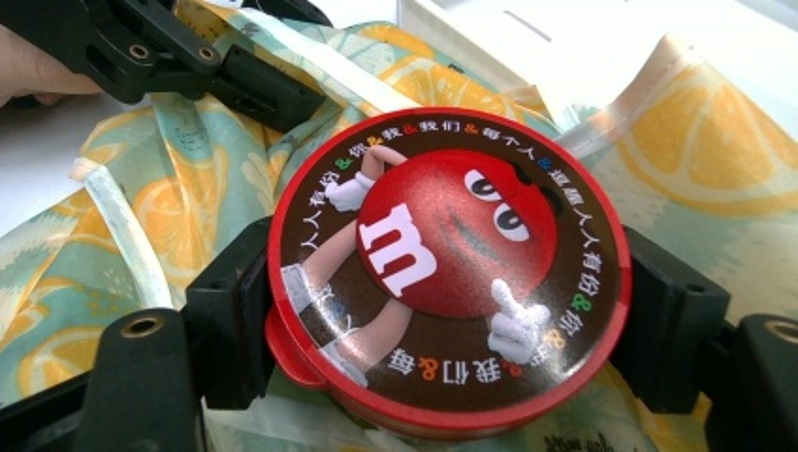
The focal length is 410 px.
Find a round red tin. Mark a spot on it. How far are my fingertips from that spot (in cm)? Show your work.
Where the fingertips would meet: pixel (430, 249), depth ≈ 11.2 cm
Round red tin: pixel (448, 274), depth ≈ 6.2 cm
Forward = object depth - fingertip depth = 6.2 - 11.2 = -5.0 cm
Right of the fingertips ≈ -0.1 cm
Down from the fingertips ≈ 0.1 cm
Distance = √(forward² + right² + down²) = √((-5.0)² + (-0.1)² + 0.1²) = 5.0 cm
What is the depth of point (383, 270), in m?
0.063
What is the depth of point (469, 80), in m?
0.116
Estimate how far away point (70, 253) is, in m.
0.098
